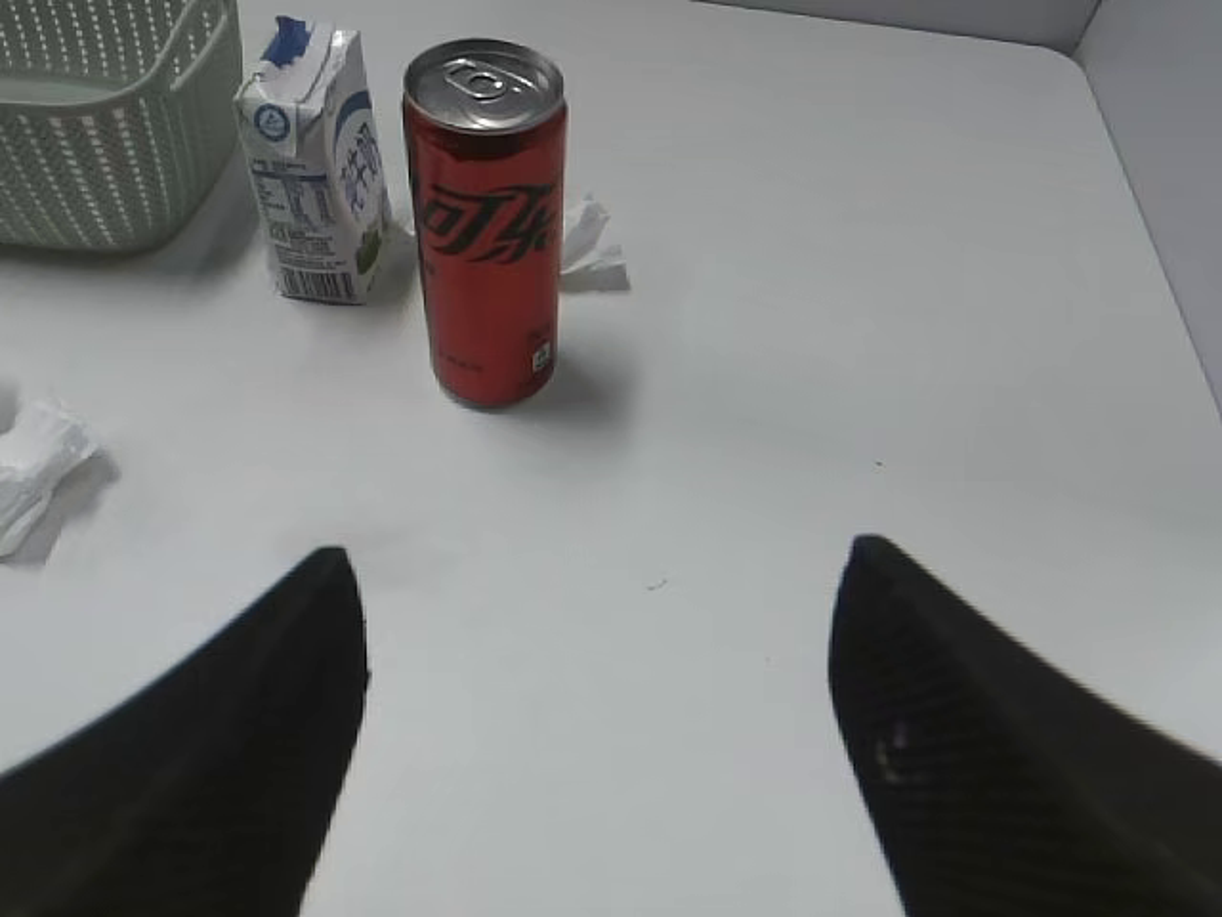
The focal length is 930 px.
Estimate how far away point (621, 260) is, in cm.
45.1
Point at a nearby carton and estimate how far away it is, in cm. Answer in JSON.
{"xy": [316, 165], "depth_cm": 37.7}
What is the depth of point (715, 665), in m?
0.34
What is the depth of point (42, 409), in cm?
36.8
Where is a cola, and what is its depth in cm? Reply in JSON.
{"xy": [485, 226], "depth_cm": 32.9}
